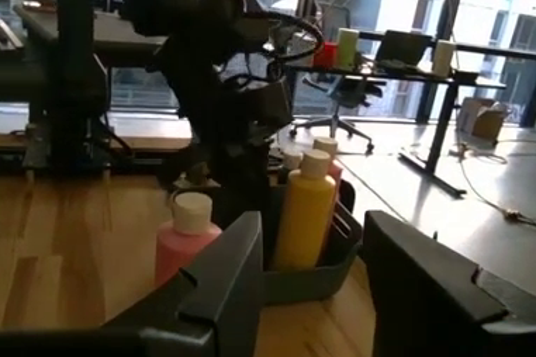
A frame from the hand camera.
| the dark bin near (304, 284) approach depth from the gripper tips (millimetres) | 305 |
| the dark bin vertical displacement from gripper boresight, wrist camera (millimetres) | 249 down |
